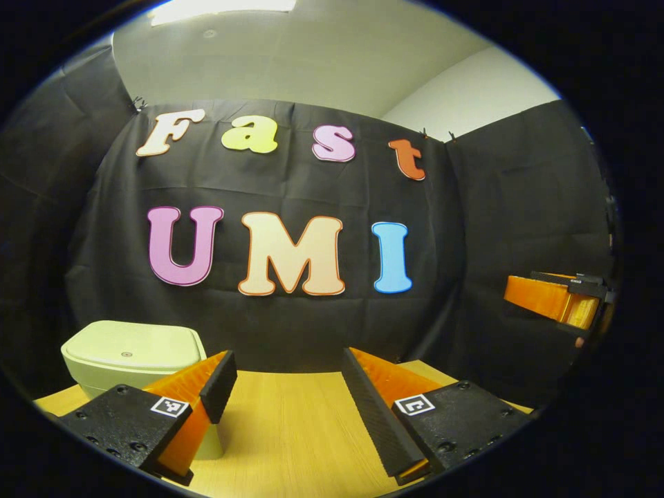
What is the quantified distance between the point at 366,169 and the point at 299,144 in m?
0.288

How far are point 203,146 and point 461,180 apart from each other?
3.814 ft

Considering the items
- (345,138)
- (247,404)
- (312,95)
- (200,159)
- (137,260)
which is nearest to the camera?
(247,404)

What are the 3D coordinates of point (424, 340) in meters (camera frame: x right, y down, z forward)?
(0.368, 0.385, 0.728)

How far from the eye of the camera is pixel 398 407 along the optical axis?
66 millimetres

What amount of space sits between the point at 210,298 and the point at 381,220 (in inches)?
26.29

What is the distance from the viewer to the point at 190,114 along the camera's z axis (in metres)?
0.666

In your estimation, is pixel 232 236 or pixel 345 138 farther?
pixel 345 138

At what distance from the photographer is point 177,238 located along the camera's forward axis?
1.929 feet

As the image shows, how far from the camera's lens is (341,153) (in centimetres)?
82.6

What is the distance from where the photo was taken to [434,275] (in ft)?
2.589

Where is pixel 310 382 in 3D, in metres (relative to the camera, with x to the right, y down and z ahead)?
(-0.050, 0.493, 0.597)

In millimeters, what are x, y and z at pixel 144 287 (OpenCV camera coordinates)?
(-621, 148, 537)

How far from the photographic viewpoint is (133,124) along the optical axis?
1.796ft

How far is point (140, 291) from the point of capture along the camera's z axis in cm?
53.0

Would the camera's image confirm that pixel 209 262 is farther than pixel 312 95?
No

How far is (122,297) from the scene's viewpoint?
0.504 meters

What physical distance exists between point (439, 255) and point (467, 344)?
1.369 feet

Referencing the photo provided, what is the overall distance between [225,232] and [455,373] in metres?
1.032

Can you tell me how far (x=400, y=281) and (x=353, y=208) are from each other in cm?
34.1

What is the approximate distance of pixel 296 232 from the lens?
708 mm

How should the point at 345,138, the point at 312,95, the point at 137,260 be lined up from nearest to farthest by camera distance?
1. the point at 137,260
2. the point at 345,138
3. the point at 312,95

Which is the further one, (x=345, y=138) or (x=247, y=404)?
(x=345, y=138)
